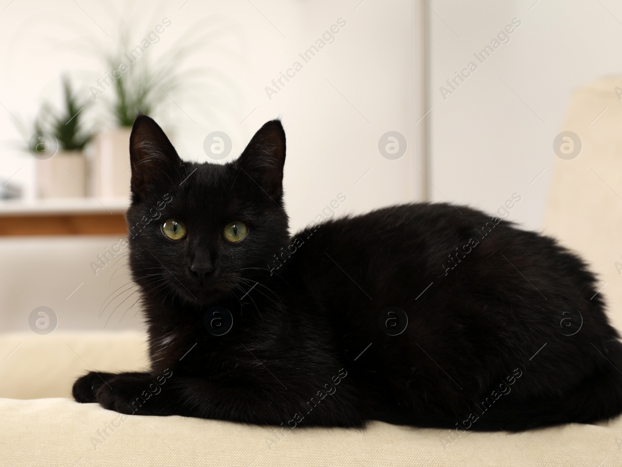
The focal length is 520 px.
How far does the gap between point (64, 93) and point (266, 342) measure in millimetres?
1865

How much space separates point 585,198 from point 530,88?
3.30 feet

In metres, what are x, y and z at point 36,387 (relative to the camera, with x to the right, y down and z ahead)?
(-0.81, 0.46, 1.55)

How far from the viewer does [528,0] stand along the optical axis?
2.55 meters

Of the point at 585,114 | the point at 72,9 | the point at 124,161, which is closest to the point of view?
the point at 585,114

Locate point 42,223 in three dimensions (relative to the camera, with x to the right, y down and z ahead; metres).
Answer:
(-1.15, -0.04, 2.23)

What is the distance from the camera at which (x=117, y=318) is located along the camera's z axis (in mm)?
2806

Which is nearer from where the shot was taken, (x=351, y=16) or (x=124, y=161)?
(x=124, y=161)

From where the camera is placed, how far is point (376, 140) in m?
2.72

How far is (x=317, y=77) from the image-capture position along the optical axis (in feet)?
8.78

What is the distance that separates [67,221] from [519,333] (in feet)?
6.28

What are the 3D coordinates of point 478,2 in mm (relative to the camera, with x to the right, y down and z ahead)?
(840, -1159, 2644)

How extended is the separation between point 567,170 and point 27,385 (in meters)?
1.89

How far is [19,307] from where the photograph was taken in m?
2.71

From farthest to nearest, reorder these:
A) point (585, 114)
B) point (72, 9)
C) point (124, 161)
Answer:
point (72, 9) → point (124, 161) → point (585, 114)

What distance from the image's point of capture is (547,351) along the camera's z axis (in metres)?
0.98

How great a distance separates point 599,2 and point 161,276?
2.36 metres

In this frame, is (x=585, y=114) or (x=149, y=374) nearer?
(x=149, y=374)

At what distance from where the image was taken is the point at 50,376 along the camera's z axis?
156 centimetres

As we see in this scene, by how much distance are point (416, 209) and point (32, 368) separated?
1.23 m

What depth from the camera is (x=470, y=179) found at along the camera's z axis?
2677 mm

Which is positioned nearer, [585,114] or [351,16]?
[585,114]

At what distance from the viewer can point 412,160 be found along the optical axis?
2.71 meters
